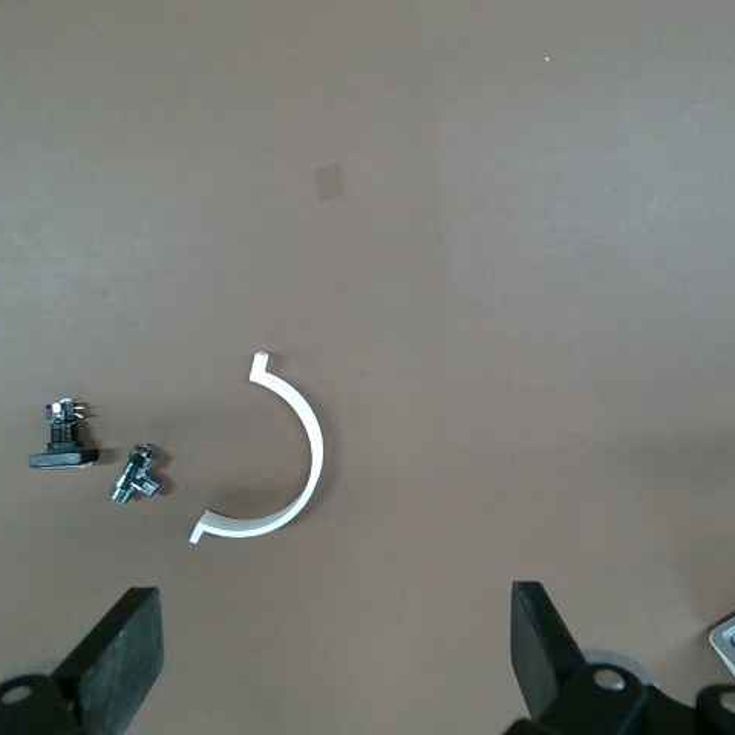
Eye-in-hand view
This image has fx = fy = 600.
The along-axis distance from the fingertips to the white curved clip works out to 39.1 centimetres.
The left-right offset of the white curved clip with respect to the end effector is 14.3 centimetres left.
